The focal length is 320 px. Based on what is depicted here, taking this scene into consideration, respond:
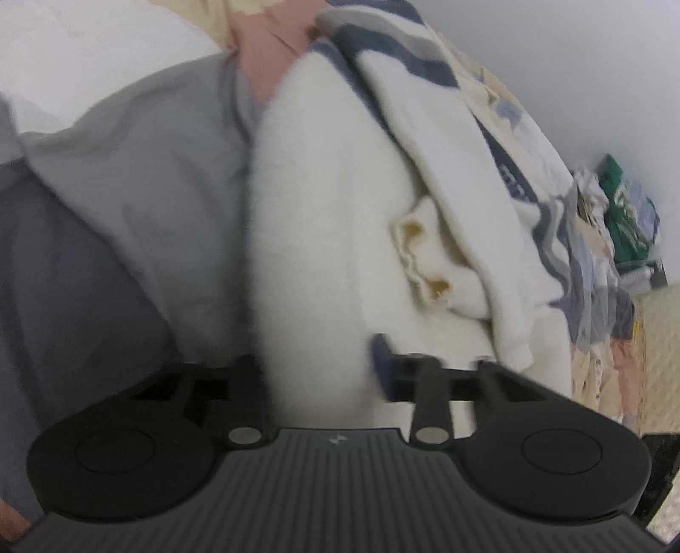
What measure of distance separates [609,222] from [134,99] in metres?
1.419

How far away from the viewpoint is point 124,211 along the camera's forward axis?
11.9 cm

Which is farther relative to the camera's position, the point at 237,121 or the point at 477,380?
the point at 237,121

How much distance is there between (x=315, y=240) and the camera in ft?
0.470

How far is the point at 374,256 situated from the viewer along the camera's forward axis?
0.180m

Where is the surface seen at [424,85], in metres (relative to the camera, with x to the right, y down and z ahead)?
(0.088, -0.189, 0.279)

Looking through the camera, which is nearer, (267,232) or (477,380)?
(477,380)

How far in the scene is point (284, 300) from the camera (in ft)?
0.408

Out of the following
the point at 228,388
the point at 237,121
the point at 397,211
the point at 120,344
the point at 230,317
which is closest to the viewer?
the point at 228,388

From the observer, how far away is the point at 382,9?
27.3cm

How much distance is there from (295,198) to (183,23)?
0.187m

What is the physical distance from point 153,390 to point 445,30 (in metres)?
1.245

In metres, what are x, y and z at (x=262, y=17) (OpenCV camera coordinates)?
(-0.070, -0.231, 0.218)

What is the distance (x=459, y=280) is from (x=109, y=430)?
0.724 ft

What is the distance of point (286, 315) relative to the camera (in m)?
0.122

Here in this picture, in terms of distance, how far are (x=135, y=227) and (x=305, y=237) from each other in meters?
0.079

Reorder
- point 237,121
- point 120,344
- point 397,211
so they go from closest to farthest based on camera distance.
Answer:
point 120,344 < point 237,121 < point 397,211

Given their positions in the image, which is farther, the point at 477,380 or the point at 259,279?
the point at 259,279

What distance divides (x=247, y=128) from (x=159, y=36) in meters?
0.113

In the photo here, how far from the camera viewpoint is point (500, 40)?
78.9 cm

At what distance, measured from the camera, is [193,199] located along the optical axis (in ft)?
0.475

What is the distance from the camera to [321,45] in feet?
0.709

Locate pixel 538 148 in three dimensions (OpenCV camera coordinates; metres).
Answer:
(0.409, -0.249, 0.526)
